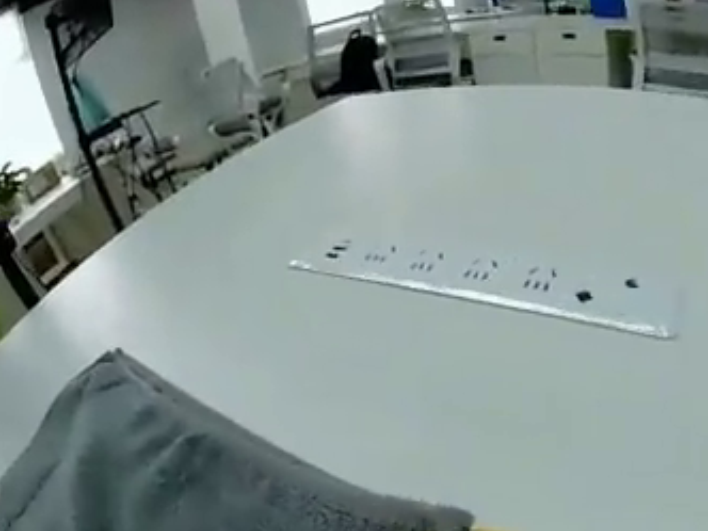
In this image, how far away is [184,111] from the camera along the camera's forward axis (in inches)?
178.92

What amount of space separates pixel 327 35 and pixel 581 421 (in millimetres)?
3105

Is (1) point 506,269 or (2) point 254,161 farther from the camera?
(2) point 254,161

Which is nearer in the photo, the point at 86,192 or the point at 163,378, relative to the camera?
the point at 163,378

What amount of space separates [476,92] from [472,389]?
0.691 m

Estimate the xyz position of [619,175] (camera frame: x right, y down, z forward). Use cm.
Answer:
(24.2, -9.3, 36.7)

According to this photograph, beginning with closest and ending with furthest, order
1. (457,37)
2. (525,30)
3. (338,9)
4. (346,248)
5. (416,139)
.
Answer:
(346,248), (416,139), (525,30), (457,37), (338,9)

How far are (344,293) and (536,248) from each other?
5.52 inches

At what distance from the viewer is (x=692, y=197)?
30.8cm

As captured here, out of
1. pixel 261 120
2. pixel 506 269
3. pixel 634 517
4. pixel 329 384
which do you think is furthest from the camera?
pixel 261 120

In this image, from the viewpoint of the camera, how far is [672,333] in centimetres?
20.0

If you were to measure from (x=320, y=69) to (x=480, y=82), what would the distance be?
1.013 m

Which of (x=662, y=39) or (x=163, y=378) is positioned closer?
(x=163, y=378)

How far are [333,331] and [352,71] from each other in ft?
8.358

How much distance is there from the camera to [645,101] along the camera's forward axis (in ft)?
1.837

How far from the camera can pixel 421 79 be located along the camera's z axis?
2.590 meters

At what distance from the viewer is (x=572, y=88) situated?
2.221 feet

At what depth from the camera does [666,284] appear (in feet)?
0.764

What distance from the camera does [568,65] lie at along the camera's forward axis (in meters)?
2.062

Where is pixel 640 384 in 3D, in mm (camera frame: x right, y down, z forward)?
(138, 55, 181)

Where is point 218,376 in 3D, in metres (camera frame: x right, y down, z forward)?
(-0.092, 0.070, 0.287)

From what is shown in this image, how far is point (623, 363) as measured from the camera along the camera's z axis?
7.70 inches

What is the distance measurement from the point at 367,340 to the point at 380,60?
8.023 feet
